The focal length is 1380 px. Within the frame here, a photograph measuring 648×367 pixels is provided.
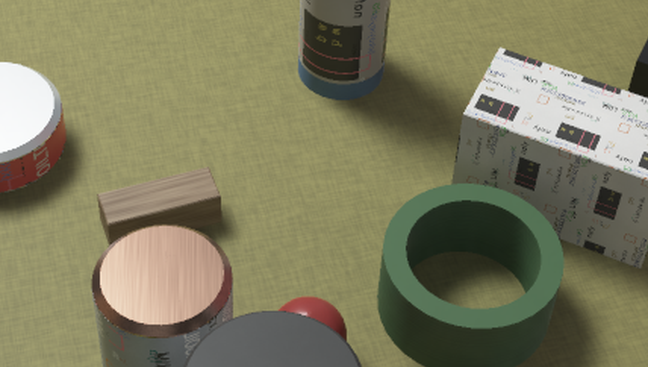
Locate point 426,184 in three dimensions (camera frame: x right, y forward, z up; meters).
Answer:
(0.064, 0.860, -0.001)

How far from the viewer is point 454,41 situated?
0.945 m

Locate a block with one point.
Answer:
(161, 203)

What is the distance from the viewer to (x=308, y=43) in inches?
34.67

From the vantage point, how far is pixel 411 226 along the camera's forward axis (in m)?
0.775

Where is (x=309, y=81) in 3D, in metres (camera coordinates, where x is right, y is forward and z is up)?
(-0.009, 0.903, 0.067)

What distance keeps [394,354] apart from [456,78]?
0.226m

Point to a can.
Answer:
(155, 325)

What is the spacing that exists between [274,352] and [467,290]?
0.231 metres

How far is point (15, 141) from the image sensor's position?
823mm

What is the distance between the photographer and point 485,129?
79.6 centimetres

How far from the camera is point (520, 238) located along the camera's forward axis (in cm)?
79.2

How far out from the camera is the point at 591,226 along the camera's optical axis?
815mm

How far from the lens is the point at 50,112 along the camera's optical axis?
839 mm
